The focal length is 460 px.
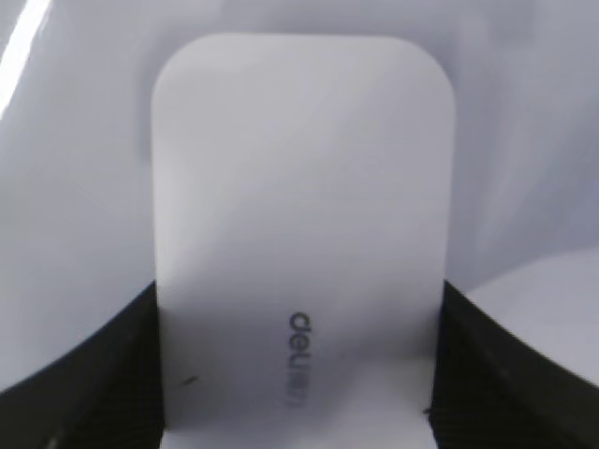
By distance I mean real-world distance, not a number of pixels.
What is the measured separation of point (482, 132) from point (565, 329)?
0.210 feet

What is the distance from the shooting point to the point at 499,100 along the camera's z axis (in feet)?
0.374

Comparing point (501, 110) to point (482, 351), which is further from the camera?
point (501, 110)

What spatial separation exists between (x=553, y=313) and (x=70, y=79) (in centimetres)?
14.3

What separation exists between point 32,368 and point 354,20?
0.440ft

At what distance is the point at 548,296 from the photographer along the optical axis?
13.0 cm

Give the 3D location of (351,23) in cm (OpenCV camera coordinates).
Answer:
(1.2, -4.3, 10.9)

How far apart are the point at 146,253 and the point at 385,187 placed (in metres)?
0.071

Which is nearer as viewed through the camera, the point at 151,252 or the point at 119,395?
the point at 119,395

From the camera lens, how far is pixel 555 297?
5.11 inches

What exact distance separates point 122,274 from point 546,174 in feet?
0.383

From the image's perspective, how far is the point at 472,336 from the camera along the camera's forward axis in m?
0.085

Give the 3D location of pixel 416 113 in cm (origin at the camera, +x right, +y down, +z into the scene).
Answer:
(2.2, -1.8, 9.1)

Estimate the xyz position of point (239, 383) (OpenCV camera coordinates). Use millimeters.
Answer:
(-14, 39, 101)

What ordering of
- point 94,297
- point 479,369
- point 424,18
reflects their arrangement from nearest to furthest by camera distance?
point 479,369
point 424,18
point 94,297

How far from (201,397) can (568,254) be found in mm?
102

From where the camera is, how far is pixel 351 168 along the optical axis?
92 mm

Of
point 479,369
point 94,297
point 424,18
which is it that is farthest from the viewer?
point 94,297

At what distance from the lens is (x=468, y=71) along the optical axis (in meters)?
0.112

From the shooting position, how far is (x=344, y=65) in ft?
0.292

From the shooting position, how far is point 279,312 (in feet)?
0.320

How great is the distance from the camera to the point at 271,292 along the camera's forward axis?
0.097 m
